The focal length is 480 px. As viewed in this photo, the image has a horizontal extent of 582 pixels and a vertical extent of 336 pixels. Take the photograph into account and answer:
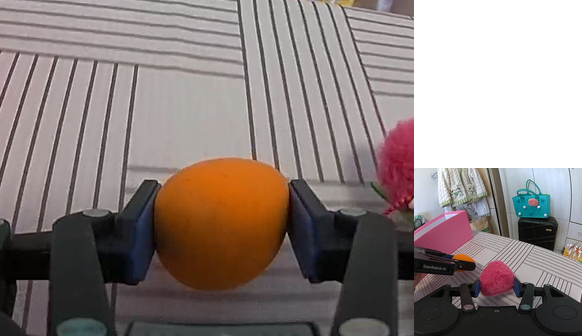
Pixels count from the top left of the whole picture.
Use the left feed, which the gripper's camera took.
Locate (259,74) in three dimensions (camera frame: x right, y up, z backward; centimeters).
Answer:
(2.7, 4.8, -24.4)

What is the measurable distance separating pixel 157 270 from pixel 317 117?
0.368 feet

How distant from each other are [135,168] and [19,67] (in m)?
0.080

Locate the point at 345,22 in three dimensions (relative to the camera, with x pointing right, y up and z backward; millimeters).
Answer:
(87, 89, -284)

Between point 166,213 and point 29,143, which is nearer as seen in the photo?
point 166,213

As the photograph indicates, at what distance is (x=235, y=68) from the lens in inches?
9.59

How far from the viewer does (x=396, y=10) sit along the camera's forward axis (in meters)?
1.044

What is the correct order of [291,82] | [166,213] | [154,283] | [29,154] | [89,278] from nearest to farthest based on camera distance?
[89,278]
[166,213]
[154,283]
[29,154]
[291,82]

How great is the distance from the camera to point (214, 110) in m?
0.225

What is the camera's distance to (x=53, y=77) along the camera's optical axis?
8.65 inches

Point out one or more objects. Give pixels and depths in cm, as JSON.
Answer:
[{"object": "orange ball", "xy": [221, 222], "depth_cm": 13.0}]

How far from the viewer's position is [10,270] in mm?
92

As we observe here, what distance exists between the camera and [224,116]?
224 mm

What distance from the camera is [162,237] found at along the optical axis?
137 millimetres

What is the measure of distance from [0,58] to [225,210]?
154 mm

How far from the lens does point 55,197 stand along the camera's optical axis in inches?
7.31

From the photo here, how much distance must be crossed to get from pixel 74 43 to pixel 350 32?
6.45 inches
